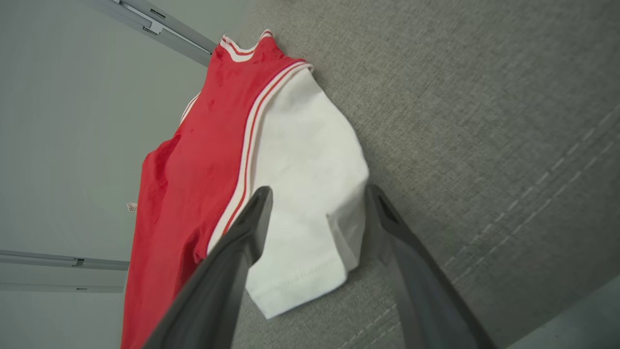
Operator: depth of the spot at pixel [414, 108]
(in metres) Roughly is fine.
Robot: 0.11 m
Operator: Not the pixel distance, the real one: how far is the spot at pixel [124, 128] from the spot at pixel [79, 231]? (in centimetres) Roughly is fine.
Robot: 45 cm
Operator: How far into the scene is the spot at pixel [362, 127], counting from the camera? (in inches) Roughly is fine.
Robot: 5 in
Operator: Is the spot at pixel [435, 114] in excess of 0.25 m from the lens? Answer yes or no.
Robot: No
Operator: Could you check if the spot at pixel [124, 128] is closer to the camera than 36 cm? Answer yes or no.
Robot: No
